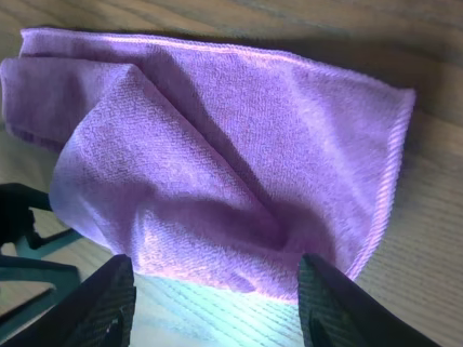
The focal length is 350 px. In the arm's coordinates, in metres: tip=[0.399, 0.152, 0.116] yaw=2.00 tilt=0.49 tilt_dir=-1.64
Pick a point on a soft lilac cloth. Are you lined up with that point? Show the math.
Soft lilac cloth: at (227, 143)
Where the gripper would land: (301, 174)
Offset right in the picture ≈ -0.047 m
Offset up in the picture ≈ 0.014 m
Picture right, in the arm's axes = (cos(yaw), sin(yaw)) = (cos(2.00), sin(2.00)) = (-0.416, 0.909)
Picture up, in the arm's axes = (-sin(yaw), cos(yaw)) = (-0.909, -0.416)
Move = offset right * picture right + offset up * picture up = -0.047 * (-0.416, 0.909) + 0.014 * (-0.909, -0.416) = (0.007, -0.049) m
Target = tip + move = (0.399, 0.152) + (0.007, -0.049) = (0.406, 0.103) m
Length of the move = sqrt(0.007^2 + (-0.049)^2) = 0.049 m
Lined up (within 0.02 m)? 0.049 >= 0.02, so no
